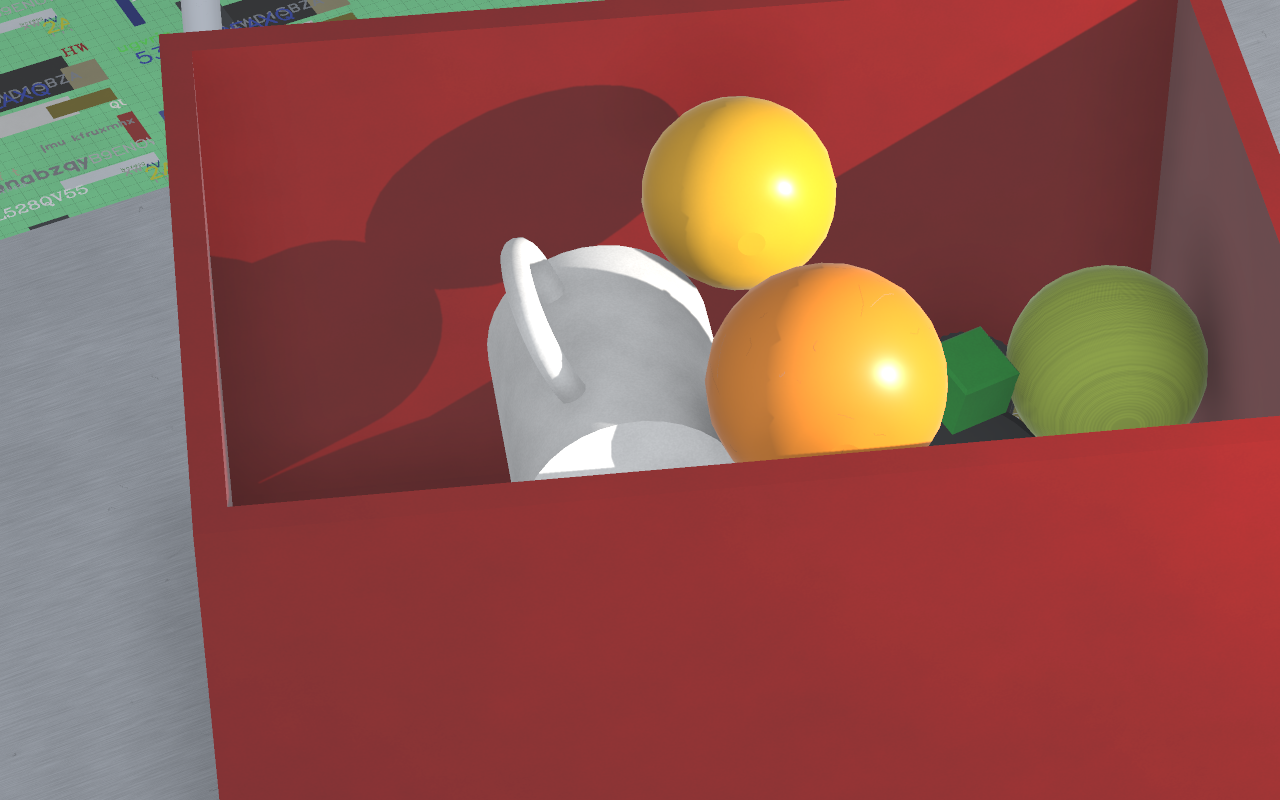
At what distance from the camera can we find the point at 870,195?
5.259 ft

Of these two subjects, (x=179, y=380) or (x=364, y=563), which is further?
(x=179, y=380)

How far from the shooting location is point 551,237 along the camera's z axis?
1597 millimetres

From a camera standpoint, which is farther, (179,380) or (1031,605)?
(179,380)

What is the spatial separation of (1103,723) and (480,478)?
0.33m

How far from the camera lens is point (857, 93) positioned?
61.80 inches

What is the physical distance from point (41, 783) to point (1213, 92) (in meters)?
0.49

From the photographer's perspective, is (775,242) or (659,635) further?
(775,242)

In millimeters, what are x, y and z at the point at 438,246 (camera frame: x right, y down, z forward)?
(-75, -57, 1593)

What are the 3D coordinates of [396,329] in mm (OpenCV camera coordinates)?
(-92, -27, 1618)

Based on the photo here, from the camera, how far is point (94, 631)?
5.294 ft

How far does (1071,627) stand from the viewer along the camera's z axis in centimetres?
141.1

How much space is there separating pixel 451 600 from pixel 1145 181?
0.38 metres

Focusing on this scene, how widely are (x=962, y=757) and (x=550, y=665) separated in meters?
0.15

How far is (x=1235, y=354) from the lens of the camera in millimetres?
1516

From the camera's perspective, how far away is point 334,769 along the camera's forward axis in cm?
141.2

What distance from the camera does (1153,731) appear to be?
1.45 meters
